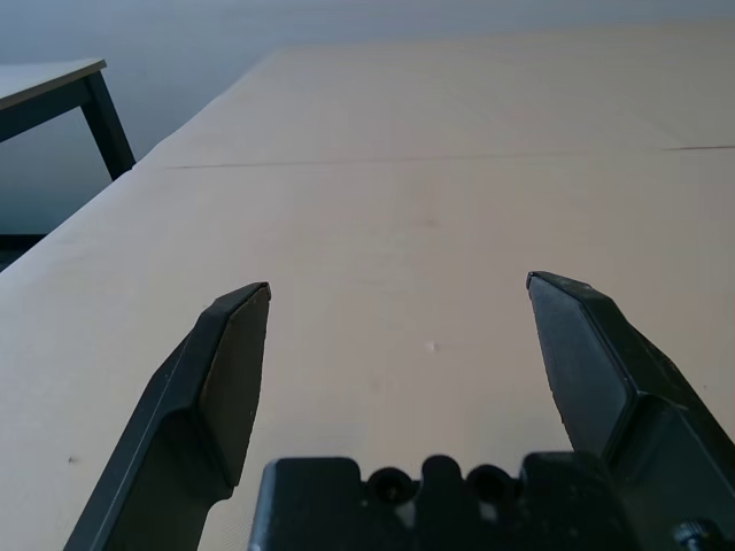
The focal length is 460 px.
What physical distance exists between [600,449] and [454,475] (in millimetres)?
39

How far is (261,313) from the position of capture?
11.5 cm

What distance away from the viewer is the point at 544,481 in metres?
0.061

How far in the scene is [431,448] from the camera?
176 mm

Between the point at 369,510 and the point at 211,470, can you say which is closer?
the point at 369,510

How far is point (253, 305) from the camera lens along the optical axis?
0.364 ft

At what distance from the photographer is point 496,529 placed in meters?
0.056

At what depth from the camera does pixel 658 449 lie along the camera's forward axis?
0.249ft

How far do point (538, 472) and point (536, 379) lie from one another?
0.152 meters

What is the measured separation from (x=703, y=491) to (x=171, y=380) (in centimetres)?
8.8

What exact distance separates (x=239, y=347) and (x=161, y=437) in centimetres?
2.9

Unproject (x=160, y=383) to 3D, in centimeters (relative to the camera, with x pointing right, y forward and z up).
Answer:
(-3.8, 8.2, -1.9)

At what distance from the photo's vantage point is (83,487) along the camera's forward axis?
17.0 cm

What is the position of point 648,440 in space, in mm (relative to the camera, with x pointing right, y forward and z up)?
(48, 77, -28)

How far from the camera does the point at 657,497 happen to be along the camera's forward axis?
7.6 cm

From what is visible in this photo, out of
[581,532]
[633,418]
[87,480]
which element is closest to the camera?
[581,532]

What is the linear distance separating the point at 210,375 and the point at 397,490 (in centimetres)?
4.0

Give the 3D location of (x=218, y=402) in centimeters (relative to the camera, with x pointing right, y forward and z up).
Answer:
(-2.9, 8.7, -2.4)

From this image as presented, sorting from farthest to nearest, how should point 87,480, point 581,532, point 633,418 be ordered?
1. point 87,480
2. point 633,418
3. point 581,532

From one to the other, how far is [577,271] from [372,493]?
24.5 cm

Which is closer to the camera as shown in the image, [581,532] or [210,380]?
[581,532]

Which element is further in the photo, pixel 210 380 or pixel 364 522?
pixel 210 380

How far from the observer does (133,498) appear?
6.6 centimetres
